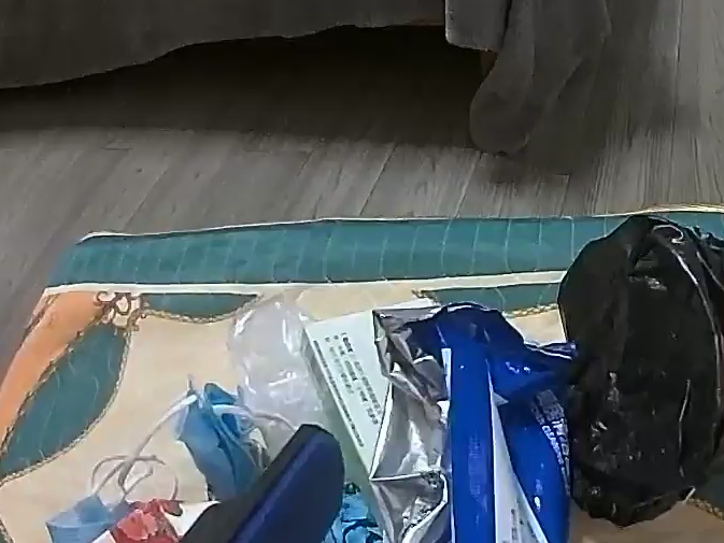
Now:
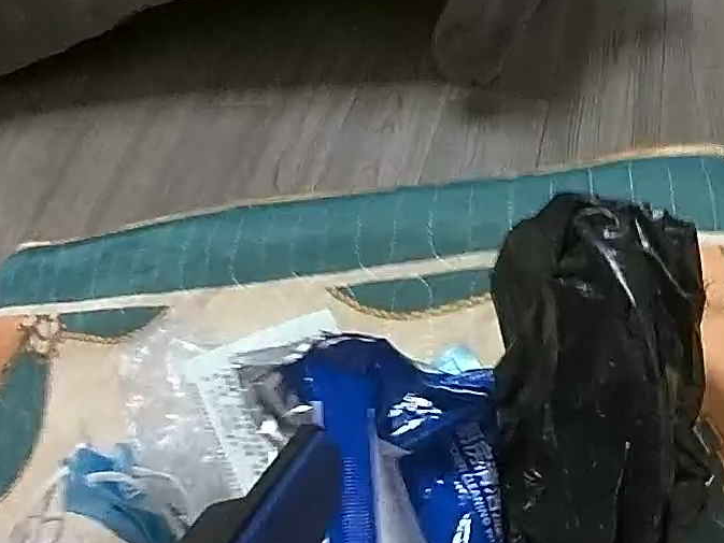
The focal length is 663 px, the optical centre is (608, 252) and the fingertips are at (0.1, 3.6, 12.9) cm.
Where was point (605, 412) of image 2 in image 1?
[667, 372]
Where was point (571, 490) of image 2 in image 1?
[634, 435]
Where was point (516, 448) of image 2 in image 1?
[583, 413]
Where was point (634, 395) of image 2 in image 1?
[692, 356]
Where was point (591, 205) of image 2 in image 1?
[661, 223]
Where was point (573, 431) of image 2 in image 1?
[635, 396]
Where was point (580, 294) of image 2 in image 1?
[649, 287]
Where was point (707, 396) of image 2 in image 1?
out of view
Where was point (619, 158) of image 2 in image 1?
[656, 210]
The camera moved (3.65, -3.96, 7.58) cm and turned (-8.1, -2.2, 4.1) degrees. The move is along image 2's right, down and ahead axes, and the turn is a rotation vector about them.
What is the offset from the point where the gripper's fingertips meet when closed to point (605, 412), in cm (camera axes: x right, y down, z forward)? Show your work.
In image 1: (667, 372)
Lens distortion: small
With the camera's turn undone = (667, 372) rotated by (8.1, 2.2, -4.1) degrees = (697, 272)
Parallax in y = 272 - 412 = -140 px
Pixels from centre = 272 - 252 = 20 px
Depth = (focal length * move down - pixels from centre * move ahead) / parallax = (663 * (-3.96) - 20 * 7.58) / (-140) = (-2625.48 - 151.6) / (-140) = -2777.08 / (-140) = 19.8 cm
Right of the camera = (x - centre x) * depth / focal length = (605 - 608) * 19.8 / 663 = -0.1 cm
Down from the camera = (y - centre y) * depth / focal length = (412 - 252) * 19.8 / 663 = 4.8 cm
Offset = (right, down, depth) - fingertips = (-0.1, 4.8, 19.8) - (0.1, 3.6, 12.9) = (-0.2, 1.2, 6.9) cm
If I closed now, would that point be between the fingertips? no
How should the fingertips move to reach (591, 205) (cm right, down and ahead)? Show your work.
In image 1: (661, 223)
Lens distortion: small
With the camera's turn undone = (661, 223) rotated by (8.1, 2.2, -4.1) degrees = (682, 123)
Parallax in x = 682 - 591 = 91 px
Pixels from centre = 682 - 608 = 74 px
Depth = (focal length * move right - pixels from centre * move ahead) / parallax = (663 * 3.65 - 74 * 7.58) / 91 = (2419.95 - 560.92) / 91 = 1859.03 / 91 = 20.4 cm
Right of the camera = (x - centre x) * depth / focal length = (591 - 608) * 20.4 / 663 = -0.5 cm
Down from the camera = (y - centre y) * depth / focal length = (205 - 252) * 20.4 / 663 = -1.4 cm
Offset = (right, down, depth) - fingertips = (-0.5, -1.4, 20.4) - (0.1, 3.6, 12.9) = (-0.6, -5.0, 7.5) cm
If I closed now, would that point be between the fingertips? no
